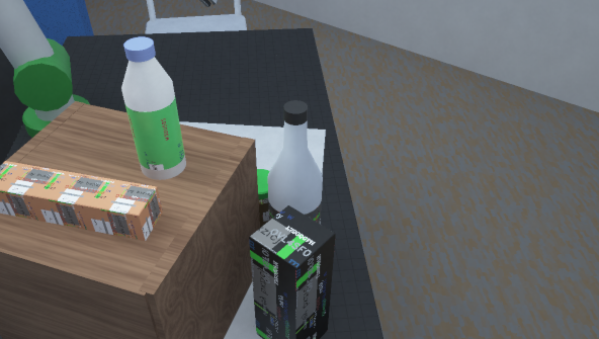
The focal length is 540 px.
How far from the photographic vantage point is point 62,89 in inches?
41.34

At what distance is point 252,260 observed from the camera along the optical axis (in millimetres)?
655

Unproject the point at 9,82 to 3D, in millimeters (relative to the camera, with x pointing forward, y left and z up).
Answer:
(1438, 777, 233)

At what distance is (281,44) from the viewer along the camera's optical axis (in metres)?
1.441

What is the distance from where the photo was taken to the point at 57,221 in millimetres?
580

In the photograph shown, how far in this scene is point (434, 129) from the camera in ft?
8.532

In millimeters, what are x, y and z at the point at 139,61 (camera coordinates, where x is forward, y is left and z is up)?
(556, 165, 111)

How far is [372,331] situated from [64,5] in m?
2.324

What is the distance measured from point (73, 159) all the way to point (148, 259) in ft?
0.680

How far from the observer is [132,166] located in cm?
66.2

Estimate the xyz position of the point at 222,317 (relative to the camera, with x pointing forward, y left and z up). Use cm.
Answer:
(72.8, 10.6, -20.3)

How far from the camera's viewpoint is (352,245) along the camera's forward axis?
2.940 feet

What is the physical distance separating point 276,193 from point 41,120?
25.23 inches

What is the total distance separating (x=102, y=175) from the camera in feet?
2.127

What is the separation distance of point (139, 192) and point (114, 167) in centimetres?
11.3

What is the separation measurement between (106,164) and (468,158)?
2030mm

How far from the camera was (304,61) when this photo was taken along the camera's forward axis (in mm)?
1371
